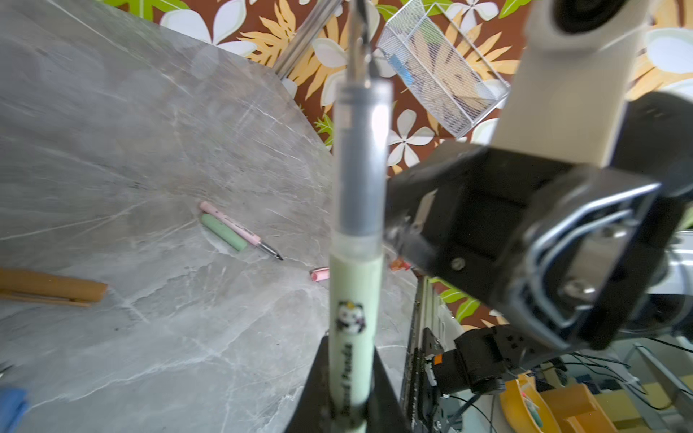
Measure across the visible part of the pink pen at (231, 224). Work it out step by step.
Physical size ≈ 12.3 cm
Edge pixels: (200, 203), (282, 259)
Apparent size = sqrt((282 - 200)^2 + (259 - 203)^2) = 99 px
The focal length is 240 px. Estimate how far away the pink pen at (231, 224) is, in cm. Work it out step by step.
Distance = focal length * physical size / apparent size = 240 * 12.3 / 99 = 29.8 cm
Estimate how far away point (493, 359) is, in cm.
39.7
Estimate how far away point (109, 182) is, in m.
0.234
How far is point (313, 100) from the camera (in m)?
0.734
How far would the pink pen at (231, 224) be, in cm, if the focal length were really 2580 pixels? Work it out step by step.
Distance = focal length * physical size / apparent size = 2580 * 12.3 / 99 = 320.5 cm
